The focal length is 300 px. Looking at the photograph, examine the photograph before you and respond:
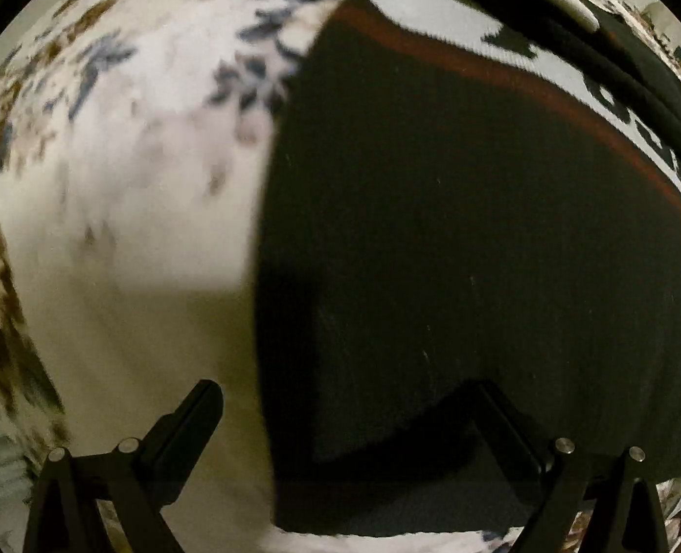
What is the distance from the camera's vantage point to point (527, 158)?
0.110 m

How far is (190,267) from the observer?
0.325 ft

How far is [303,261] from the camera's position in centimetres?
10.5

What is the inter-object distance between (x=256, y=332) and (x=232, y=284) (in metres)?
0.019

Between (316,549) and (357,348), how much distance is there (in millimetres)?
99

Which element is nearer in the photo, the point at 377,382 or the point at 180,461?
the point at 180,461

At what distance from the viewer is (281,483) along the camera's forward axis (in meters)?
0.098

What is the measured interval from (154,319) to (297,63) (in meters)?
0.128

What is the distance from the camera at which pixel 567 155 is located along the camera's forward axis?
0.112 metres

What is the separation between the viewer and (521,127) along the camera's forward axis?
113 mm

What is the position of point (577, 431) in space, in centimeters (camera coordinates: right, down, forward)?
(11.4, 7.3, 9.7)

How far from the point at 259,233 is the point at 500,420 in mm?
104

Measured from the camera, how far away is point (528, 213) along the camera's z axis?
4.21 inches

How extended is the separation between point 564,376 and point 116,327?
0.192 m

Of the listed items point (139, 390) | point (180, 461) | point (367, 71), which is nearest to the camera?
point (180, 461)

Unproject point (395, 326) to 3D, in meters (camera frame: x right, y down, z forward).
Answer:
(0.019, 0.018, 0.103)

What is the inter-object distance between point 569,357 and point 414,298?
0.262 feet

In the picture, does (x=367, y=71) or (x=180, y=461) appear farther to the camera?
(x=367, y=71)

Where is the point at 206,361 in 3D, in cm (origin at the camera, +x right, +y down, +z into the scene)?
(-4.8, 3.0, 9.8)

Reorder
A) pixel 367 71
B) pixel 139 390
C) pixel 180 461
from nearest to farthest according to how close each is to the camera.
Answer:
pixel 180 461 → pixel 139 390 → pixel 367 71

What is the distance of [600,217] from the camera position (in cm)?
10.8

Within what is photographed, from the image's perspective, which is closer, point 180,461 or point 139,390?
point 180,461

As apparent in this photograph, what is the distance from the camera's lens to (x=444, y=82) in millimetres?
115
